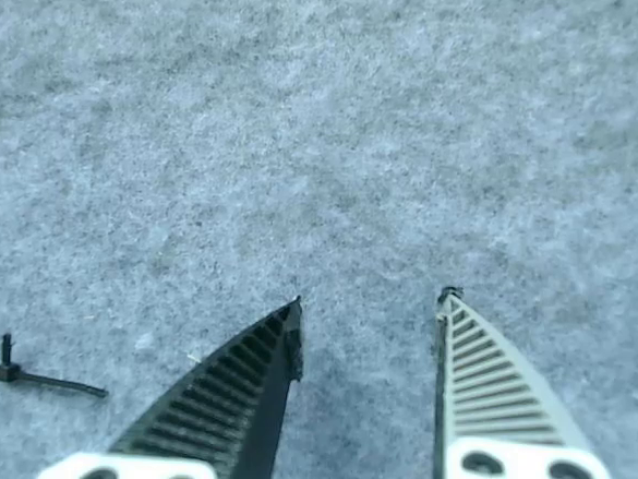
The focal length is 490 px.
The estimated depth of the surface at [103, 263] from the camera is 15.2 centimetres.
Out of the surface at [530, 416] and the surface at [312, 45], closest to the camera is the surface at [530, 416].
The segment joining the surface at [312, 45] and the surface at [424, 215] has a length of 6.2 centimetres.
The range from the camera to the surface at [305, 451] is 12.7 centimetres.
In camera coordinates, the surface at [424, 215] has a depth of 13.1 centimetres.
